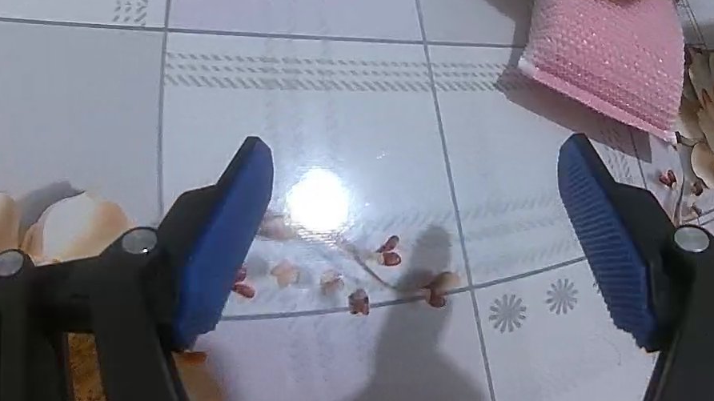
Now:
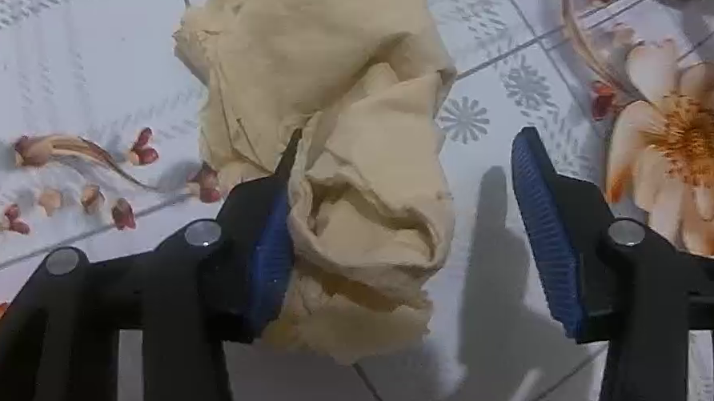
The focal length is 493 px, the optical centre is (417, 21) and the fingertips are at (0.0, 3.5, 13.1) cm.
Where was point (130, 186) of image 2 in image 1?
[370, 280]
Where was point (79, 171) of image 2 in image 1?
[322, 256]
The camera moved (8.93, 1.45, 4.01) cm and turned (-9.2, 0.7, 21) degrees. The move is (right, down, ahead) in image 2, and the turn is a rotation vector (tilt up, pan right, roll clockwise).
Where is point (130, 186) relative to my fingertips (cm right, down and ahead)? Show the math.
Match in image 1: (370, 280)
Lens distortion: too large to triangulate
Depth ≈ 11.4 cm
Right of the camera ≈ -7.9 cm
Down from the camera ≈ 4.6 cm
From the fingertips = (right, down, depth) - fingertips = (-7.9, 4.6, 11.4) - (0.0, 3.5, 13.1) = (-7.9, 1.1, -1.7) cm
Between the fingers? no
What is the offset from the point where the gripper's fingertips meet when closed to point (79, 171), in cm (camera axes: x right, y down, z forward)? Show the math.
Match in image 1: (322, 256)
Lens distortion: too large to triangulate
Depth ≈ 11.2 cm
Right of the camera ≈ -9.7 cm
Down from the camera ≈ 4.3 cm
From the fingertips = (right, down, depth) - fingertips = (-9.7, 4.3, 11.2) - (0.0, 3.5, 13.1) = (-9.7, 0.8, -1.9) cm
Between the fingers? no
